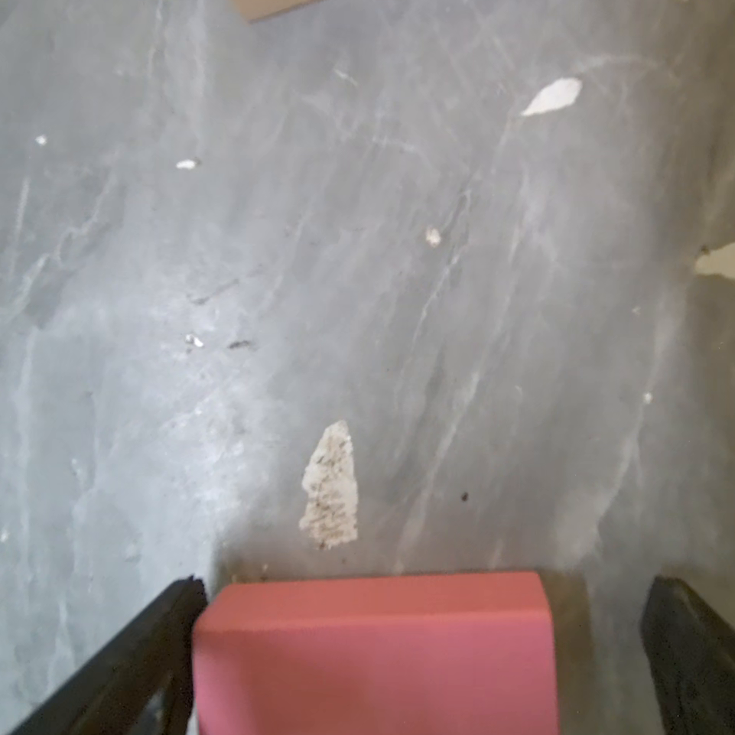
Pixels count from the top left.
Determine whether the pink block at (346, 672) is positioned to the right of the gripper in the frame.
no
